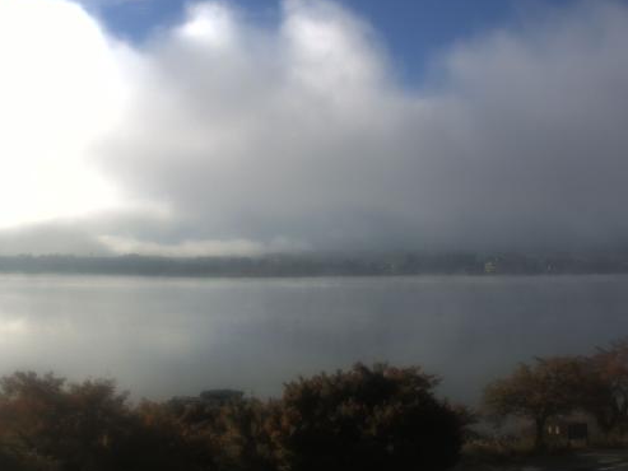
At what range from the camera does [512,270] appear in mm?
74635

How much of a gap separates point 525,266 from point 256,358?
1502 inches

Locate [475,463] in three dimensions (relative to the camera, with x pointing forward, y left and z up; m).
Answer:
(24.54, -5.02, -7.09)

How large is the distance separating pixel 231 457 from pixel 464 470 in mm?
11665

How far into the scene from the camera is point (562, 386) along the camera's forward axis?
29.2m

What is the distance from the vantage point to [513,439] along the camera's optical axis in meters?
29.3

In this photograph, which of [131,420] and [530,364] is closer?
[131,420]

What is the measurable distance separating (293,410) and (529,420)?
67.3ft

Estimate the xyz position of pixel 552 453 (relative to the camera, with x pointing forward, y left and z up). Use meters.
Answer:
(26.11, -7.89, -7.24)

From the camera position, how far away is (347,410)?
1442cm

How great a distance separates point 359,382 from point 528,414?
1616cm

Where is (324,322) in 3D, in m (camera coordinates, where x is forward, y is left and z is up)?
(59.51, -0.77, -6.53)

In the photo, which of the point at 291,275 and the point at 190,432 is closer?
the point at 190,432

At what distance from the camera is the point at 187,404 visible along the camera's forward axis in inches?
851

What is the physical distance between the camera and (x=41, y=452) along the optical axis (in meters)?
12.7

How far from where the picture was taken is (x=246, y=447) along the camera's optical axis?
14.1m

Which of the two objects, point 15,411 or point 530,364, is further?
point 530,364

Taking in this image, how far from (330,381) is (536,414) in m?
16.2

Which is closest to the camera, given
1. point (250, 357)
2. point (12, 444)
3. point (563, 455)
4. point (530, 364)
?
point (12, 444)

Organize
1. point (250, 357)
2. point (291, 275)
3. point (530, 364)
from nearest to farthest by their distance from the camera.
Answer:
point (530, 364)
point (250, 357)
point (291, 275)

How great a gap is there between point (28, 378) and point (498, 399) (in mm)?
19477

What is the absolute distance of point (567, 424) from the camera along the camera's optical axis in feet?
98.7

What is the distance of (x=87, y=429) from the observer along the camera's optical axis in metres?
12.9
